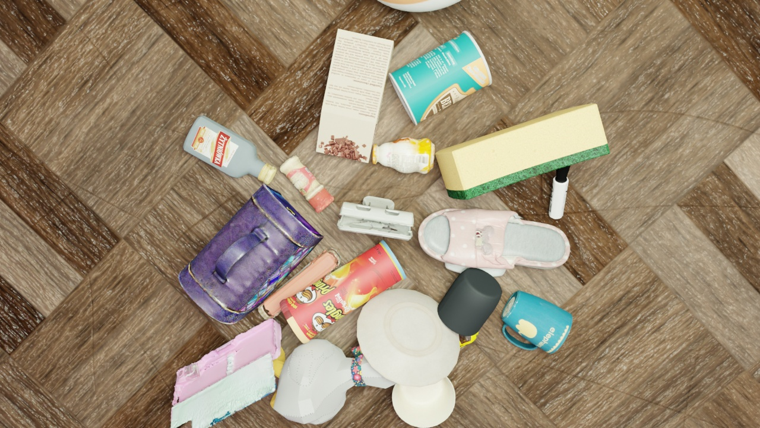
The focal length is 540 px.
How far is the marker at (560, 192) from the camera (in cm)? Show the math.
Edge pixels: (562, 167), (555, 219)
Real size parallel to the image plane ≈ 9.1 cm
Size in pixels = √((562 - 555)² + (219 - 167)²) = 52 px
Depth = focal length · real size / size in pixels = 540 · 9.1 / 52 = 94.5 cm
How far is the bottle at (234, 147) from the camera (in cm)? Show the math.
Edge pixels: (189, 130), (273, 178)
Real size parallel to the image plane ≈ 17.2 cm
Size in pixels = √((273 - 189)² + (178 - 130)²) = 97 px
Depth = focal length · real size / size in pixels = 540 · 17.2 / 97 = 95.8 cm
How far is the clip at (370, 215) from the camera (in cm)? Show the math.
Edge pixels: (339, 211), (414, 222)
Real size parallel to the image plane ≈ 12.9 cm
Size in pixels = √((414 - 339)² + (222 - 211)²) = 76 px
Depth = focal length · real size / size in pixels = 540 · 12.9 / 76 = 91.7 cm
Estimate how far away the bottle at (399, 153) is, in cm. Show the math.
Edge pixels: (371, 154), (434, 156)
Real size parallel to the image plane ≈ 11.1 cm
Size in pixels = √((434 - 371)² + (156 - 154)²) = 63 px
Depth = focal length · real size / size in pixels = 540 · 11.1 / 63 = 95.1 cm
